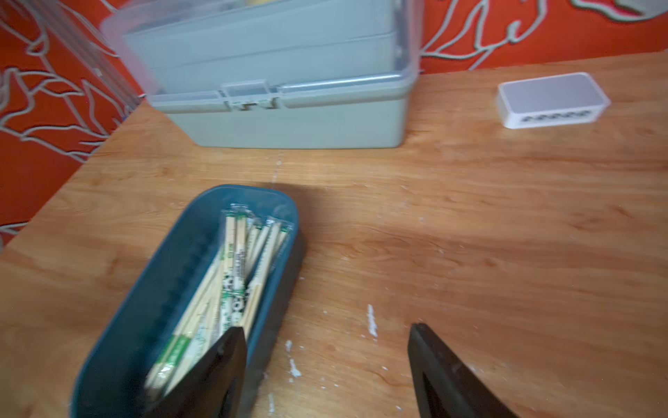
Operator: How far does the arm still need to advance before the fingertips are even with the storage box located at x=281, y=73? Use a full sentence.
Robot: Depth-wise, along the approach, the storage box located at x=281, y=73 lies in front of the fingers by 28.1 centimeters.
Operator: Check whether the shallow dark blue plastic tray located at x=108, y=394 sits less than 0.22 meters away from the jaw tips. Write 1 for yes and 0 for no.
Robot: 0
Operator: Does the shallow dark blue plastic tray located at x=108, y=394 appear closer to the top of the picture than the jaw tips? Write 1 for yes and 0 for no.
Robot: 0.
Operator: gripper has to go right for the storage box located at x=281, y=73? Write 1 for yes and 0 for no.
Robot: 0
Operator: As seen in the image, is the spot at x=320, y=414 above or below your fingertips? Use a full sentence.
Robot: In the image, the spot at x=320, y=414 is below the fingertips.
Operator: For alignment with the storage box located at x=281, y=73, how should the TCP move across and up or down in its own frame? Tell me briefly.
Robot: The gripper should go 6.2 centimeters left and 9.4 centimeters up.
